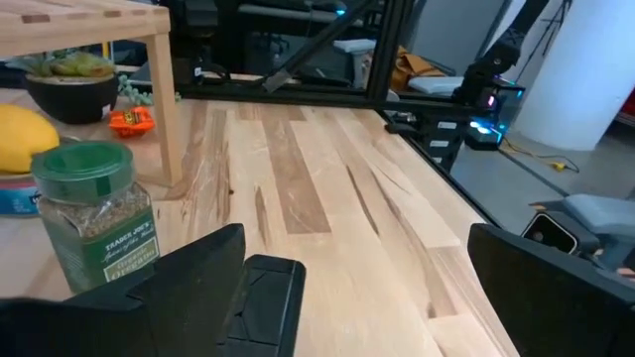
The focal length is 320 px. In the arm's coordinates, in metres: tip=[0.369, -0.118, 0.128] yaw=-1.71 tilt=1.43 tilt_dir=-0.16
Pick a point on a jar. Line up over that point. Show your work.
Jar: at (93, 203)
Going straight down, the gripper lands: below the image
Error right in the image ≈ -0.122 m
Error up in the image ≈ 0.050 m
Image right, in the arm's axes = (cos(yaw), sin(yaw)) = (cos(-1.71), sin(-1.71)) = (-0.139, -0.990)
Image up, in the arm's axes = (-sin(yaw), cos(yaw)) = (0.990, -0.139)
Move = error right × image right + error up × image up = -0.122 × (-0.139, -0.990) + 0.050 × (0.990, -0.139) = (0.066, 0.114) m
Target = tip + move = (0.369, -0.118) + (0.066, 0.114) = (0.435, -0.004) m
Length of the move = √(0.066² + 0.114²) = 0.132 m
Lined up before moving (within 0.02 m)? 0.132 ≥ 0.02, so no
